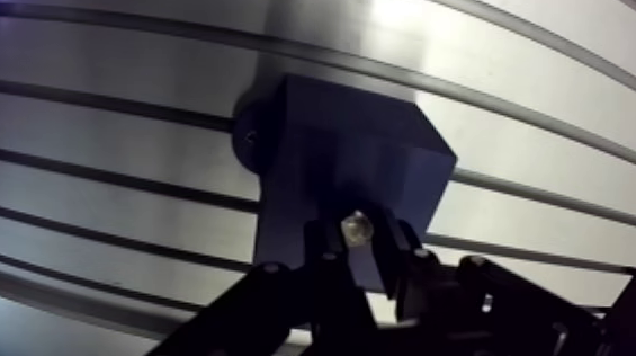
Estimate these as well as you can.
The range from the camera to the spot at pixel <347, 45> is 22.0 centimeters.
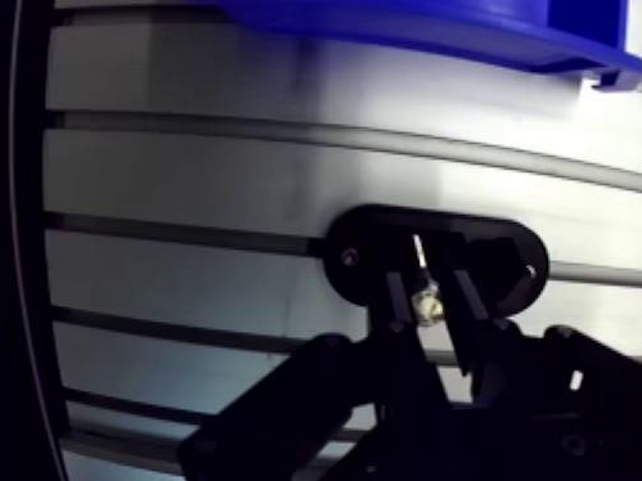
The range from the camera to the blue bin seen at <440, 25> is 14.1 centimeters.
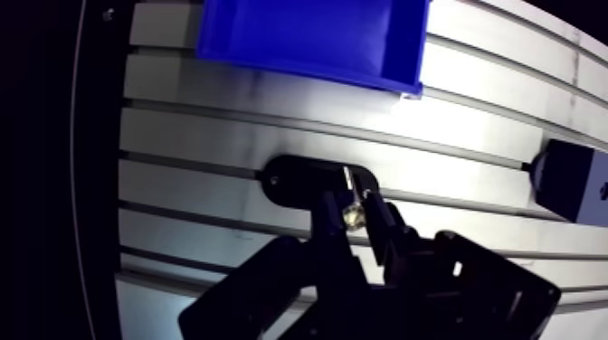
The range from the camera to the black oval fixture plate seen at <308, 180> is 29.3 centimeters.
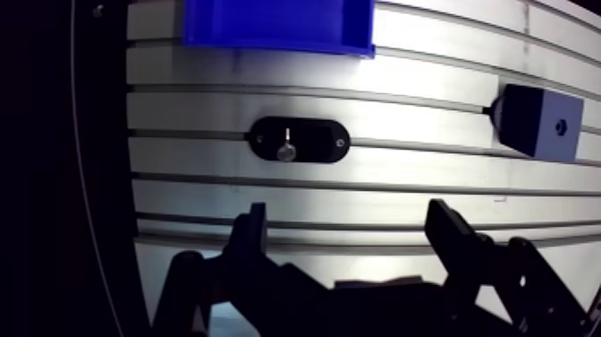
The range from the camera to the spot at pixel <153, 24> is 32.2 centimeters.
